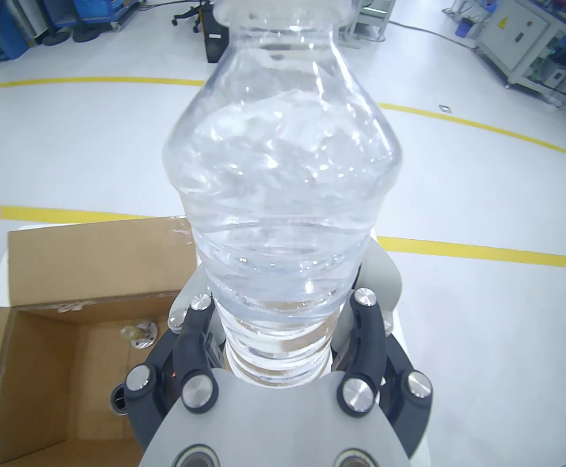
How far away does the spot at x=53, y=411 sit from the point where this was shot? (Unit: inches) It's about 13.8 in away.
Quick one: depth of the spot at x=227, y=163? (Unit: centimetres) The depth is 6.9 cm.
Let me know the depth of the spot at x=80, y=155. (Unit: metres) 1.394 m, roughly.
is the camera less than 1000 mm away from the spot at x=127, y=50 no
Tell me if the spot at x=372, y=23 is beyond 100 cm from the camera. yes
